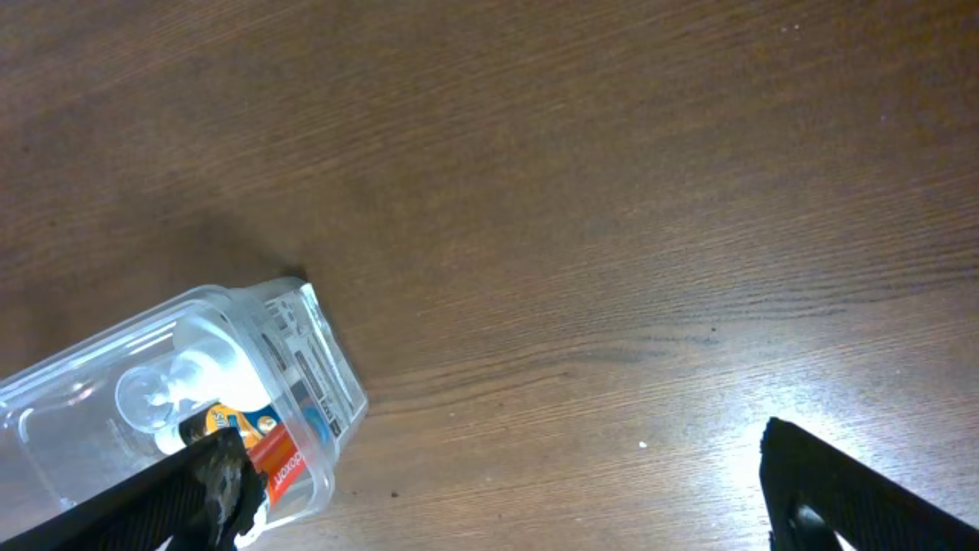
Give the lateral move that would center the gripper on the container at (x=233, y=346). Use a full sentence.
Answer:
The side-to-side move that centers the gripper on the container at (x=233, y=346) is 12.6 cm to the left.
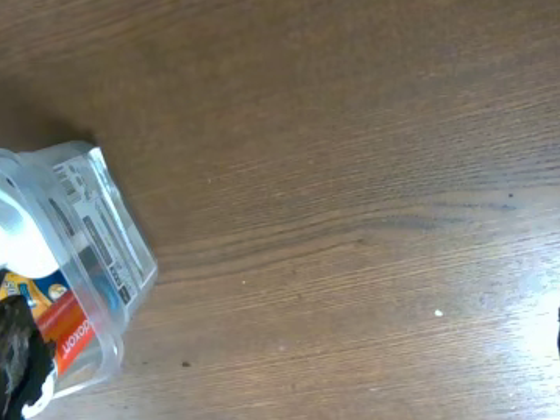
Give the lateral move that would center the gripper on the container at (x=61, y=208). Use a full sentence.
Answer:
The side-to-side move that centers the gripper on the container at (x=61, y=208) is 11.4 cm to the left.
